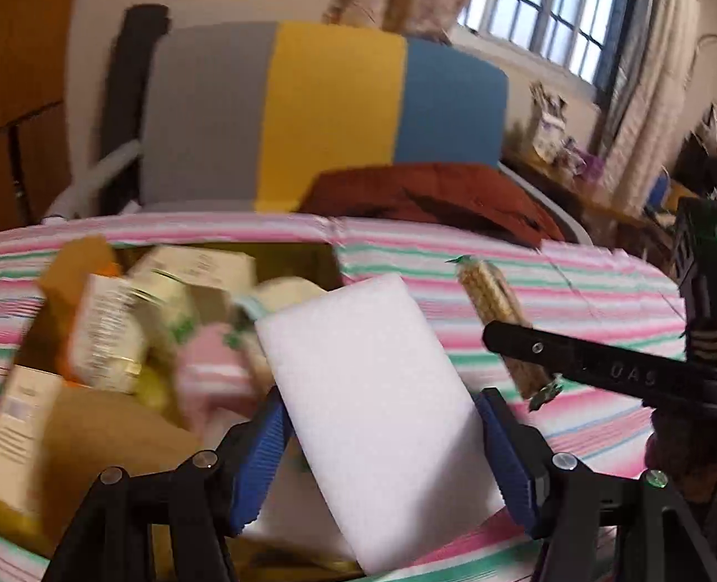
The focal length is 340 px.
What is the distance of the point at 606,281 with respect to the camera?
19.66 inches

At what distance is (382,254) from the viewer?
0.418 meters

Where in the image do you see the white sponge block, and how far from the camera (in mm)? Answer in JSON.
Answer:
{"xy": [379, 412], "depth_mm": 104}

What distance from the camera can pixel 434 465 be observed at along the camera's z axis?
0.096 meters

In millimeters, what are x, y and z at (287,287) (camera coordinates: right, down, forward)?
(-56, -2, 263)

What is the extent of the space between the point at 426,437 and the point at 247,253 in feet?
0.825

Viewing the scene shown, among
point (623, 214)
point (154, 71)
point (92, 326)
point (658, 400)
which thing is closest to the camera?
point (658, 400)

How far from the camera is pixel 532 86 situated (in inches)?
39.90

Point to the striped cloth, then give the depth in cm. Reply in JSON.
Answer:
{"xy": [585, 290], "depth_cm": 45.5}

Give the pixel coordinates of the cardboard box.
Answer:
(85, 441)

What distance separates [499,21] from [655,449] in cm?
174.2

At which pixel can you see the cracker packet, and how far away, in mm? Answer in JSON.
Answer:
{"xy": [494, 295], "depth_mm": 194}

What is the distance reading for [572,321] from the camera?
1.257 ft

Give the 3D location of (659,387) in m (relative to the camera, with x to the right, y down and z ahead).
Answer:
(0.113, 0.036, 0.088)

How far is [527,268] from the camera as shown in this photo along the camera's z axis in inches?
18.38

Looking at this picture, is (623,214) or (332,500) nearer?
(332,500)

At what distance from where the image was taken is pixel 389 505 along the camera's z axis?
3.52 inches

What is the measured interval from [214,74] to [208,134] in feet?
0.582

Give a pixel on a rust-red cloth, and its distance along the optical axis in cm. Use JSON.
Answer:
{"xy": [435, 190], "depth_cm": 53.3}

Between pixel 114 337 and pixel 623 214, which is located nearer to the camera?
pixel 114 337

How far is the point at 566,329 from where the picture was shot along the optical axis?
0.367 m

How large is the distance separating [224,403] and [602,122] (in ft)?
6.252
